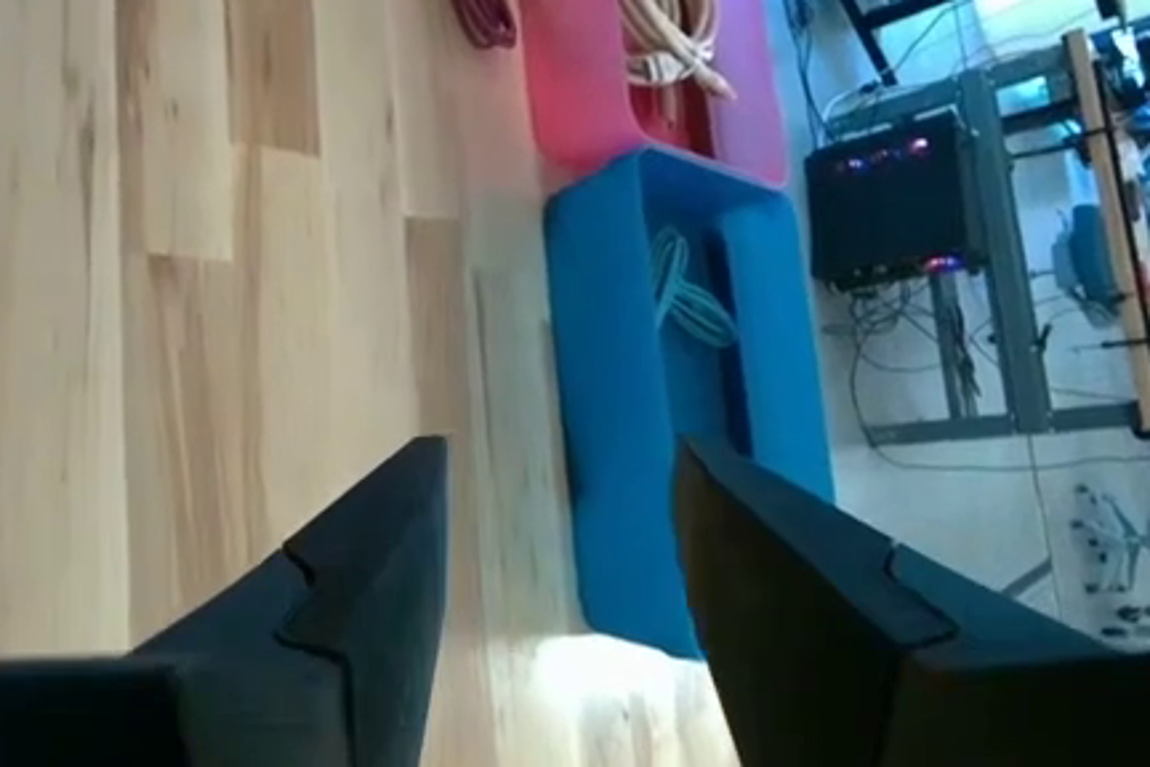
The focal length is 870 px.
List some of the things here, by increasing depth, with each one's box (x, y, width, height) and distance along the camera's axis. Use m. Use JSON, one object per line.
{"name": "blue plastic bin", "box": [546, 146, 287, 512], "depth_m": 0.427}
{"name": "light blue cable", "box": [652, 226, 85, 123], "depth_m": 0.546}
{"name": "gray metal frame", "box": [828, 48, 306, 397], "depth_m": 2.722}

